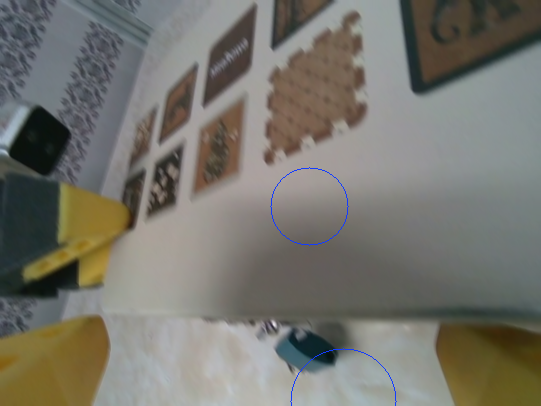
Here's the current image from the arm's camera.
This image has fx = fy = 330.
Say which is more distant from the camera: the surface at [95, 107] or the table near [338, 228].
the surface at [95, 107]
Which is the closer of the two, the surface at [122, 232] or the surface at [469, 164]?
the surface at [469, 164]
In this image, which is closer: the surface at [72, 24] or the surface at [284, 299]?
the surface at [284, 299]
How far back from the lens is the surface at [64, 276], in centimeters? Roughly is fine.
23 cm
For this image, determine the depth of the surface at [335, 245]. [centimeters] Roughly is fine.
8 cm
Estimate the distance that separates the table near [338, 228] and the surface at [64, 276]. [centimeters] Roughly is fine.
22 cm
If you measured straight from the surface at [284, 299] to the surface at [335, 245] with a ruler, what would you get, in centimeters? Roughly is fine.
2 cm
